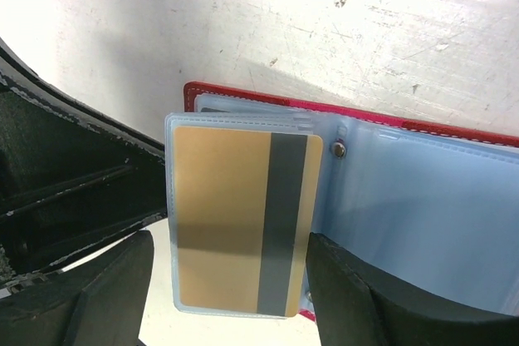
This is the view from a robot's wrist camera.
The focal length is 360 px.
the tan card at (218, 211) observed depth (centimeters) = 13.6
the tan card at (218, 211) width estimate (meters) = 0.053
